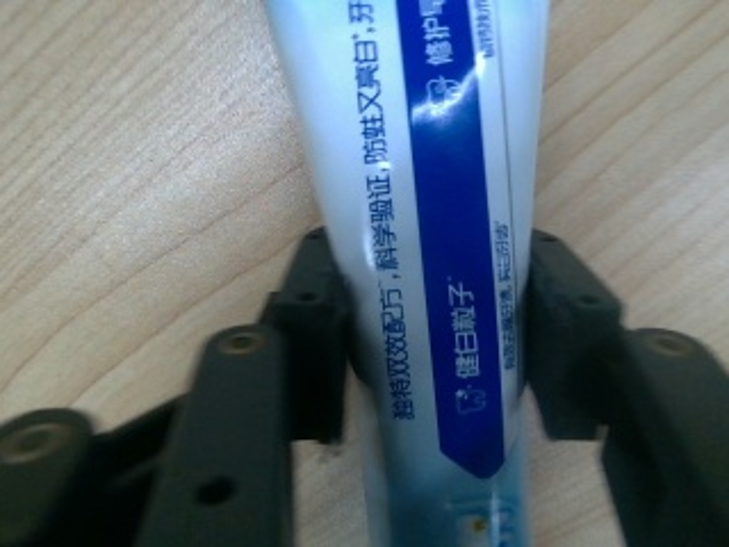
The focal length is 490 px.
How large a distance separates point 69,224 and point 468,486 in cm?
9.8

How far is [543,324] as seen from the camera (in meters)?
0.078

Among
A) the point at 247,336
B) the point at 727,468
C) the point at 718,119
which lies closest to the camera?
the point at 727,468

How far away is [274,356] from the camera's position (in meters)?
0.071

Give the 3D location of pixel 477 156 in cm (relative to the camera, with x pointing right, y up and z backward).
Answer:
(1.7, 1.7, -7.2)

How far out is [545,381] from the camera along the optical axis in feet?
0.261

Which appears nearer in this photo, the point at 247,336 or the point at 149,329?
the point at 247,336

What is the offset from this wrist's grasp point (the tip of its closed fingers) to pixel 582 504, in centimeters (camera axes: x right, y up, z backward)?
(4.1, -5.5, -1.6)

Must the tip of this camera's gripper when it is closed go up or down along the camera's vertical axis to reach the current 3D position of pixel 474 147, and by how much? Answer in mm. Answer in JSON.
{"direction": "up", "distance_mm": 25}

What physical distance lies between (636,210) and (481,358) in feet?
0.185

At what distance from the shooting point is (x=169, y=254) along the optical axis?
0.367ft

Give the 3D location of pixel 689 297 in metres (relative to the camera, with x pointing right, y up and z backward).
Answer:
(0.076, -0.006, -0.110)

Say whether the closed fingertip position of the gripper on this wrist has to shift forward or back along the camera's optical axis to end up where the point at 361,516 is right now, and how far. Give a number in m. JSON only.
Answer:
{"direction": "forward", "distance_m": 0.019}

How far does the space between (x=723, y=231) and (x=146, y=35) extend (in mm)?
129

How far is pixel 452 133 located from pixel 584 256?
5.5 centimetres

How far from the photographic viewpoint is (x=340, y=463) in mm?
126

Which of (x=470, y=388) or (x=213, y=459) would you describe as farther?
(x=470, y=388)

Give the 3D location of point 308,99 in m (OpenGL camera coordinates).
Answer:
(-0.008, 0.026, -0.075)

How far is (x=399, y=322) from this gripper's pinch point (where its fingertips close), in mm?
35

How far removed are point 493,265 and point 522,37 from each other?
0.111 feet

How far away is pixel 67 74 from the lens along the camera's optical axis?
0.101 m

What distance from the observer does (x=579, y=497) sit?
0.417ft

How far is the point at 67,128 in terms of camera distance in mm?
105

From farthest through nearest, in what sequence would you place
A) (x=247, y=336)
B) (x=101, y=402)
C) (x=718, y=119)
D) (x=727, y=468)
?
(x=101, y=402)
(x=718, y=119)
(x=247, y=336)
(x=727, y=468)

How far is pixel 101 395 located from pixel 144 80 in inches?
2.90

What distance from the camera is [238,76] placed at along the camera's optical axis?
10.1 cm

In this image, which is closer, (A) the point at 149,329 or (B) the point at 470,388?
(B) the point at 470,388
